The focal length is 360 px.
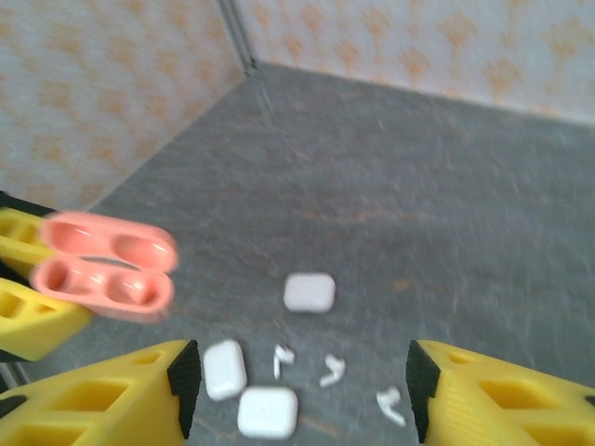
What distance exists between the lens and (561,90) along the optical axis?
507mm

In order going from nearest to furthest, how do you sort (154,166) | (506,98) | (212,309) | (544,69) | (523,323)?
(523,323) < (212,309) < (544,69) < (506,98) < (154,166)

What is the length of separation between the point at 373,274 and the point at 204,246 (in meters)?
0.248

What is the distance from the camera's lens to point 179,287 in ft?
1.627

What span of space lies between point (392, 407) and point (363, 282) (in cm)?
13.8

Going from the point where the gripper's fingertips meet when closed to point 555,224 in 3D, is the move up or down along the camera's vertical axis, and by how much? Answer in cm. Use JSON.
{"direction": "up", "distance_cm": 3.0}

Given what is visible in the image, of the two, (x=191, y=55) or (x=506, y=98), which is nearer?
(x=506, y=98)

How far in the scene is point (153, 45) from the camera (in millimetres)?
723

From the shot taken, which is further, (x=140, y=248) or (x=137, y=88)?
(x=137, y=88)

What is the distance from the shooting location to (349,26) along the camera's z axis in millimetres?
656

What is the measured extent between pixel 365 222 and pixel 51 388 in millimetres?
440

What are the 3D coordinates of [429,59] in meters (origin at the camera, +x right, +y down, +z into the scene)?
(0.214, -0.267, 0.601)

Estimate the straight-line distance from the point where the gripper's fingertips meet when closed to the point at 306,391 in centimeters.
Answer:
31.2

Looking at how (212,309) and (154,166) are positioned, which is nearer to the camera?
(212,309)

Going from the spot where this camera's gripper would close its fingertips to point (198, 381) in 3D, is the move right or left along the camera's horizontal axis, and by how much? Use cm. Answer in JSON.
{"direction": "left", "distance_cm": 2.7}

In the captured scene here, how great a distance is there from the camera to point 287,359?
38.9 centimetres

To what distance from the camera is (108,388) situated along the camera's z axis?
0.070 metres

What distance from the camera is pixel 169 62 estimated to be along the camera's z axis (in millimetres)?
760

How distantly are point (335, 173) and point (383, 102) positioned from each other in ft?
0.596

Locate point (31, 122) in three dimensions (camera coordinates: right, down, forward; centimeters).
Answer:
(-46.2, -16.7, 61.5)

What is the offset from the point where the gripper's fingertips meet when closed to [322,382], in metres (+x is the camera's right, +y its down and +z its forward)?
(0.021, 0.130, 0.275)

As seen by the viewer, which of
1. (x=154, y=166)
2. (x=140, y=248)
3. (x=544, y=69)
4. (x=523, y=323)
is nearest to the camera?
(x=140, y=248)

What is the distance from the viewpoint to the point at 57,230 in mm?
162

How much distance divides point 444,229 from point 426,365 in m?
0.397

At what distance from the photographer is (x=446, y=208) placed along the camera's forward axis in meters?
0.466

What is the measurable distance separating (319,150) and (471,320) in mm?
344

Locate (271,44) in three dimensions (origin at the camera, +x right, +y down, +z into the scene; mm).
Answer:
(-69, -400, 823)
